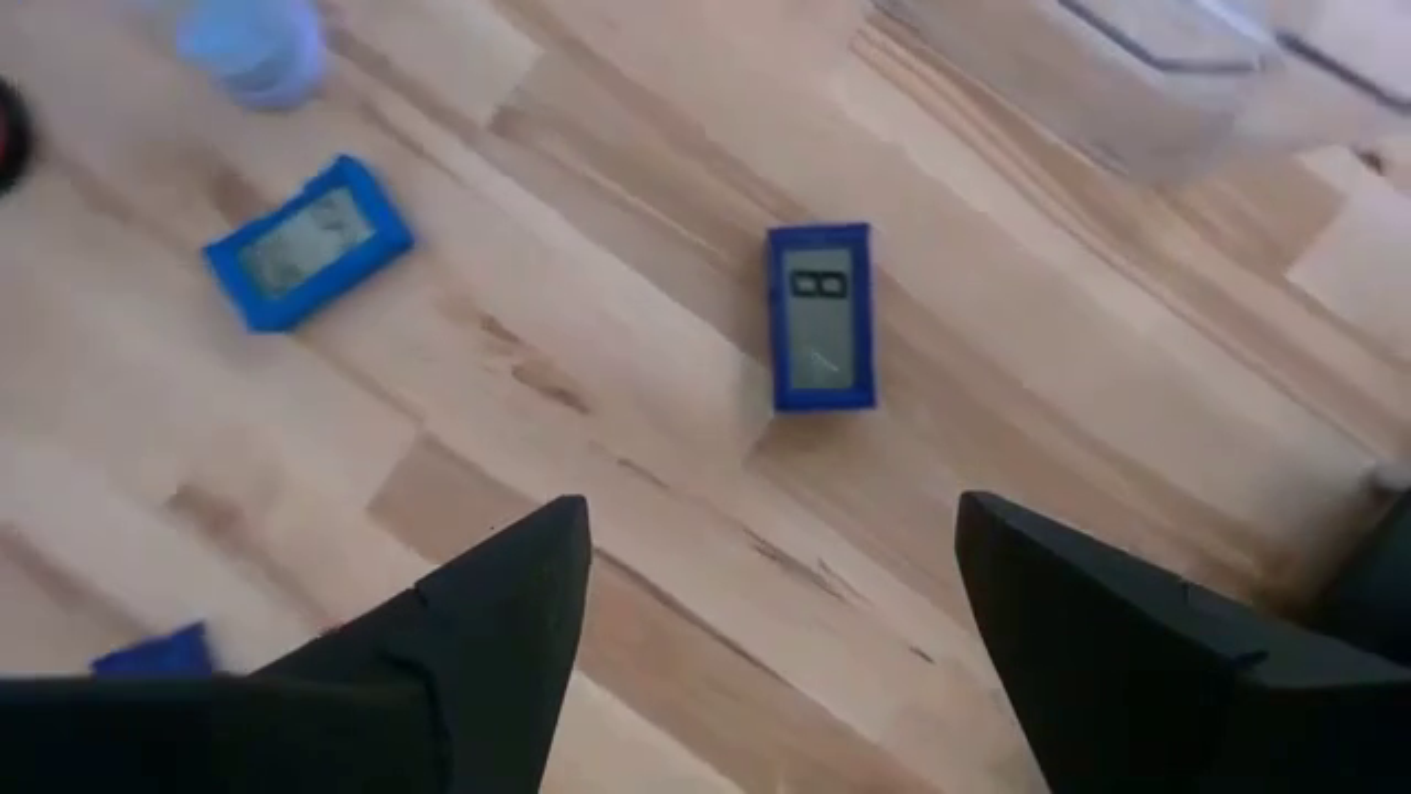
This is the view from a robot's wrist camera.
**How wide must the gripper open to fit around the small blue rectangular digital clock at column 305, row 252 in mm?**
35 mm

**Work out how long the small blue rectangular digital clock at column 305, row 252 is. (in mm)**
65 mm

